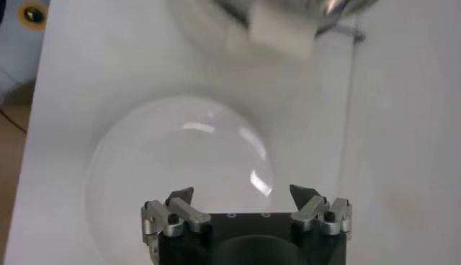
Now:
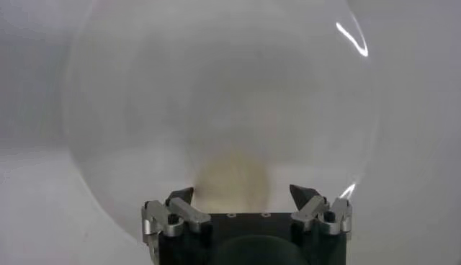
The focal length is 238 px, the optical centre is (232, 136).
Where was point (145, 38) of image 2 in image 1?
[138, 142]
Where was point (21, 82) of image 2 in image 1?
[60, 158]
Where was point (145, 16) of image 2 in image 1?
[141, 130]
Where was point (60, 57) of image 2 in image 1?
[86, 147]
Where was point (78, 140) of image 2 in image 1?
[85, 196]
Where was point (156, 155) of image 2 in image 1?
[131, 210]
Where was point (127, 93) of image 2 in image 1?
[121, 171]
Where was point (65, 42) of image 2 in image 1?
[91, 139]
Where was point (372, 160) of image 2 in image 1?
hidden
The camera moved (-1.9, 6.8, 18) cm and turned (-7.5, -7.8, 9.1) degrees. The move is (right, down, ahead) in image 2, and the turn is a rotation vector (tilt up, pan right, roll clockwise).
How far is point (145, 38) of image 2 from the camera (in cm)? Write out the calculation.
In image 1: (138, 142)
Lens distortion: small
Without the rotation = (138, 142) rotated by (7.5, 7.8, -9.1) degrees = (173, 123)
Parallax in y = 123 − 38 = 85 px
Pixels from centre = 123 − 136 = -13 px
Depth = (focal length × move down − pixels from centre × move ahead) ÷ parallax = (238 × 6.8 − (-13) × 18) ÷ 85 = (1618.4 − (-234)) ÷ 85 = 1852.4 ÷ 85 = 21.8 cm
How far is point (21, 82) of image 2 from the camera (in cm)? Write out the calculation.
In image 1: (60, 158)
Lens distortion: small
Without the rotation = (60, 158) rotated by (7.5, 7.8, -9.1) degrees = (109, 148)
Parallax in x = 109 − 21 = 88 px
Pixels from centre = 109 − 232 = -123 px
Depth = (focal length × move right − pixels from centre × move ahead) ÷ parallax = (238 × (-1.9) − (-123) × 18) ÷ 88 = (-452.2 − (-2214)) ÷ 88 = 1761.8 ÷ 88 = 20.0 cm
